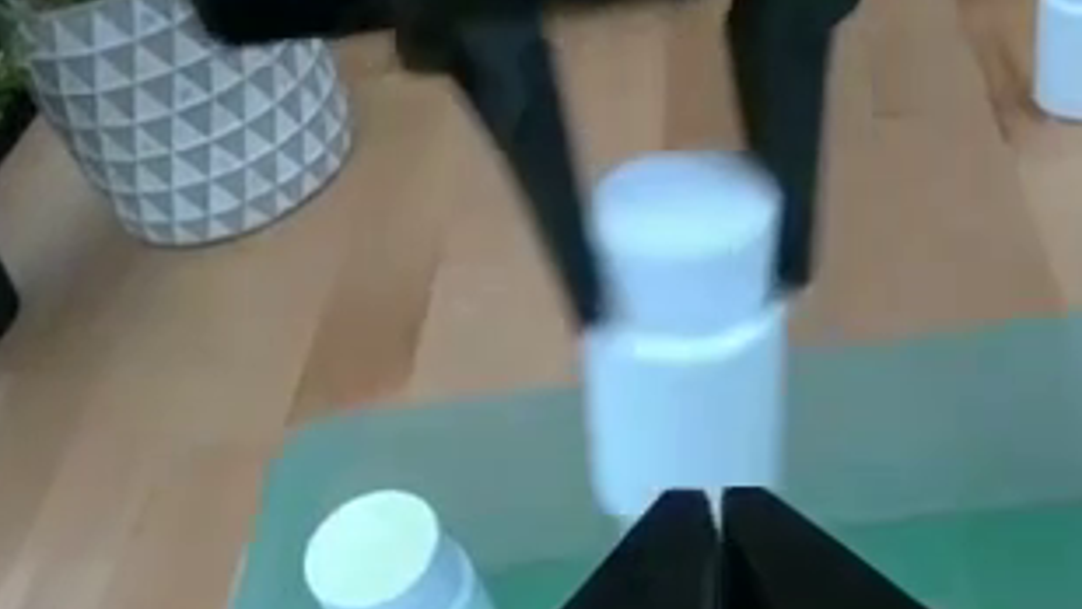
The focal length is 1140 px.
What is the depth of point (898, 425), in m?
0.32
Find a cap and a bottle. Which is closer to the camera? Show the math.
Cap: at (684, 232), depth ~ 20.7 cm
Bottle: at (390, 572), depth ~ 28.1 cm
Comparison: 20.7 < 28.1
Closer: cap
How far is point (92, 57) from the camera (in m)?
0.47
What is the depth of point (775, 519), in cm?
9.5
